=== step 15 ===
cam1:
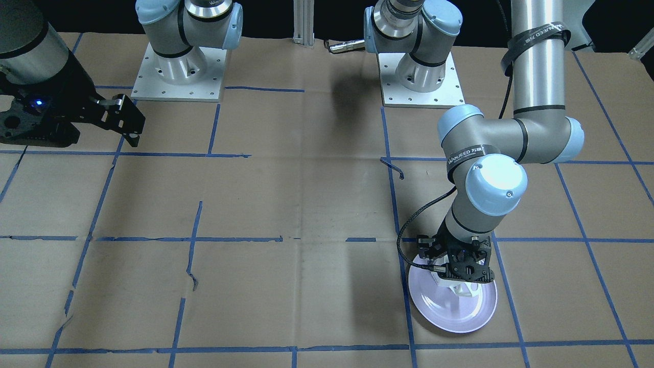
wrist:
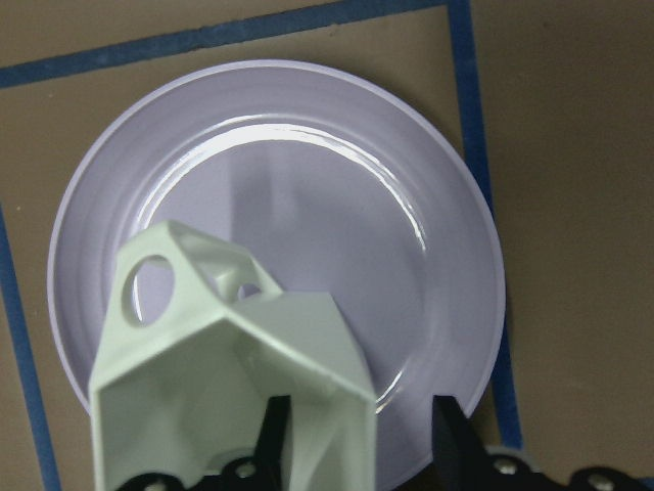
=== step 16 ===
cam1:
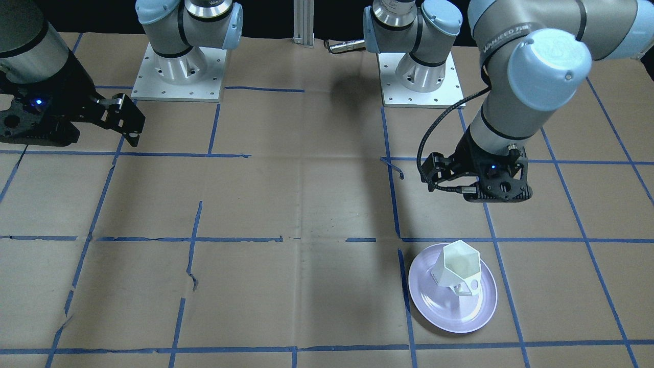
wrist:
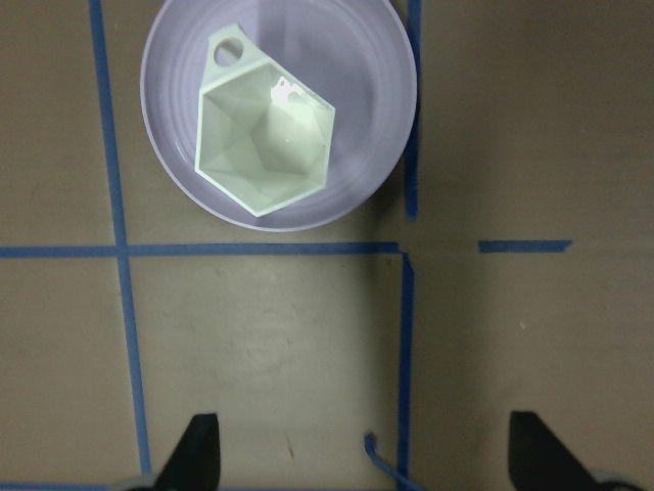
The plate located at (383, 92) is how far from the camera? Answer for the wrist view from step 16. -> 13.9 in
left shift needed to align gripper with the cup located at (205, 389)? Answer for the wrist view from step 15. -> Yes
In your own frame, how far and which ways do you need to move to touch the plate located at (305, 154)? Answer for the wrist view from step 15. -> 0.9 in to the left; 3.7 in up; 2.6 in forward
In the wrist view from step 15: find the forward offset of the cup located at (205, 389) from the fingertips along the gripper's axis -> 0.6 in
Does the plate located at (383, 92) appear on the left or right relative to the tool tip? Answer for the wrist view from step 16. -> Right
